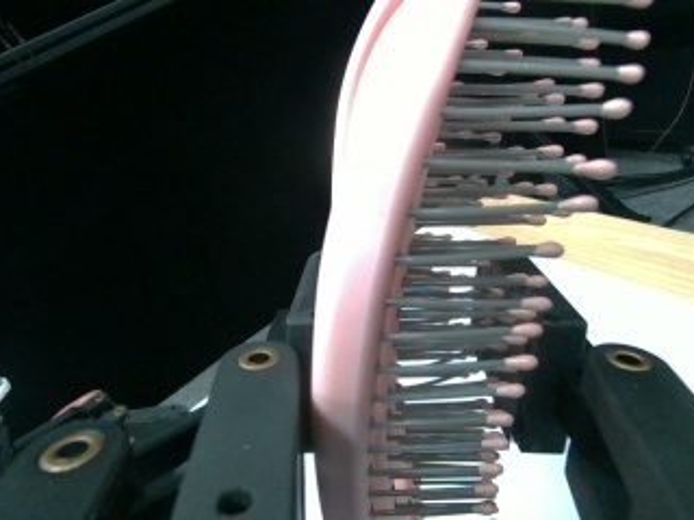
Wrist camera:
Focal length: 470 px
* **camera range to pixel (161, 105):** 37.4 inches
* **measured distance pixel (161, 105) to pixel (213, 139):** 4.8 inches
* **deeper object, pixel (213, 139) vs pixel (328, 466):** pixel (213, 139)
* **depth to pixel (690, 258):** 15.0 inches
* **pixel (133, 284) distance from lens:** 40.6 inches
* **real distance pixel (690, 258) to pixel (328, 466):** 16.8 inches
